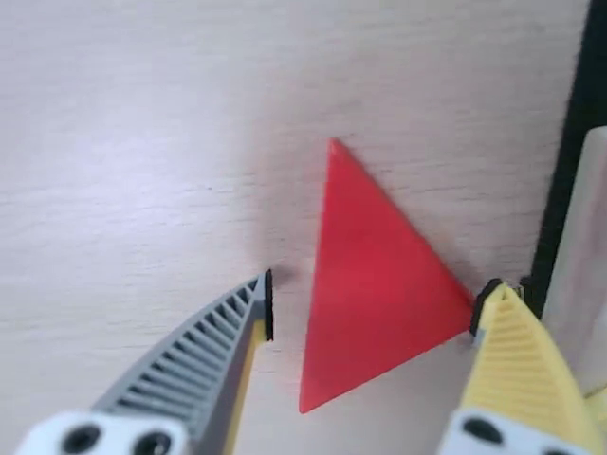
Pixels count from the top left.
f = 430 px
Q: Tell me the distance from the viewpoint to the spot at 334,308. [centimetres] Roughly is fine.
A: 12 centimetres
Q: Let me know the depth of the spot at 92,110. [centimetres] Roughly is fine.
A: 10 centimetres
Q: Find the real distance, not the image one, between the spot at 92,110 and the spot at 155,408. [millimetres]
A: 64 millimetres
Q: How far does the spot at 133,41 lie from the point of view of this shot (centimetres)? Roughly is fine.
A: 9 centimetres
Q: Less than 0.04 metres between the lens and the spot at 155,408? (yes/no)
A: no
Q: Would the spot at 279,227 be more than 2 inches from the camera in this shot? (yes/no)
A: yes
